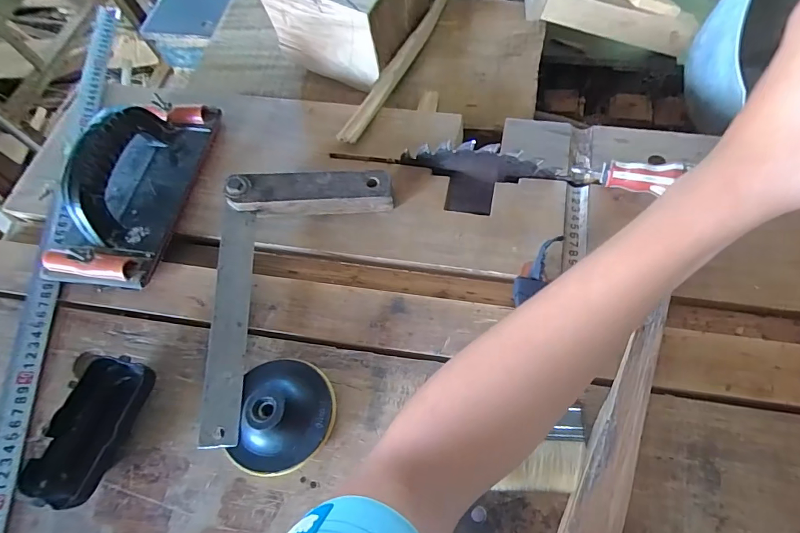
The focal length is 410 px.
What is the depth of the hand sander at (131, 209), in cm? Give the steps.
Edges: (158, 107), (85, 284)
Actual size ≈ 18.3 cm
Apparent size = sqrt((158 - 85)^2 + (284 - 107)^2) = 191 px
Distance from the camera = focal length * actual size / apparent size = 410 * 18.3 / 191 = 39.3 cm
